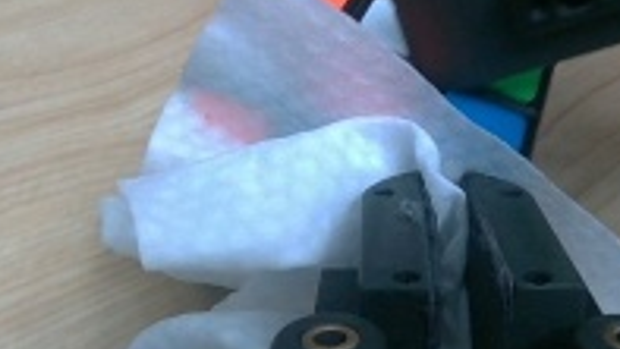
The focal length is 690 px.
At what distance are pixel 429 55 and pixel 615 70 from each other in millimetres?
132

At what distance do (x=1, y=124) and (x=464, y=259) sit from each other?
0.129m

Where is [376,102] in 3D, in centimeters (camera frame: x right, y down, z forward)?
(1.2, -1.2, 11.9)

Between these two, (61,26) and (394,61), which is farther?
(61,26)

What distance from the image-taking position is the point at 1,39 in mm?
195

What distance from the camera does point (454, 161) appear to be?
11.3 centimetres

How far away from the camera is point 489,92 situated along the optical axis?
0.112m

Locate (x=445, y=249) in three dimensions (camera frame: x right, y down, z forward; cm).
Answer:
(1.9, 1.0, 9.2)

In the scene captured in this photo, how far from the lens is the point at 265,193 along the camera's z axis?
0.322 feet

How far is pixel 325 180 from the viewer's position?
9.7cm

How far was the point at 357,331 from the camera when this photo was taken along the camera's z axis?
6.7cm

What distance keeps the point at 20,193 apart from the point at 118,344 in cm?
4.6

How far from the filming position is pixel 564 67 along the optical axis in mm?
213

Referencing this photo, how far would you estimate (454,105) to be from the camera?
11.2 centimetres

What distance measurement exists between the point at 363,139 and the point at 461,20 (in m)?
0.025

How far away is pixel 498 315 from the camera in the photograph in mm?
72

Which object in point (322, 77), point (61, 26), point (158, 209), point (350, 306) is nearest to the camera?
point (350, 306)

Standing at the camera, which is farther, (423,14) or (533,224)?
(423,14)

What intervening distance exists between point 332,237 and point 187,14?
0.436 ft

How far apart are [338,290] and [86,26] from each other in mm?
148

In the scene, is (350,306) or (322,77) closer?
(350,306)

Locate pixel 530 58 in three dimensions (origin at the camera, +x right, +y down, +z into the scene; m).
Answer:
(0.035, -0.018, 0.105)

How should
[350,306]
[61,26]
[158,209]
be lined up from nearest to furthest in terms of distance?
[350,306] < [158,209] < [61,26]
